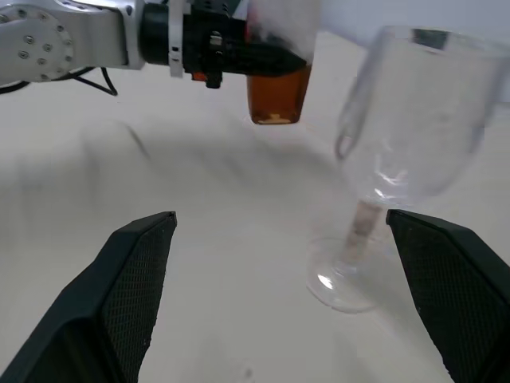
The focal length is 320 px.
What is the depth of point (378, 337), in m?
0.208
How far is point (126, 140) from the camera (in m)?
0.369
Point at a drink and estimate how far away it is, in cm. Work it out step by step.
Location: (279, 105)
Opposite edges: (249, 100), (305, 93)
Span in pixels = √((305 − 249)² + (100 − 93)²) = 56 px
True span ≈ 5.6 cm
Depth = focal length × true span / span in pixels = 320 × 5.6 / 56 = 32.0 cm
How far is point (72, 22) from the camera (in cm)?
24.3
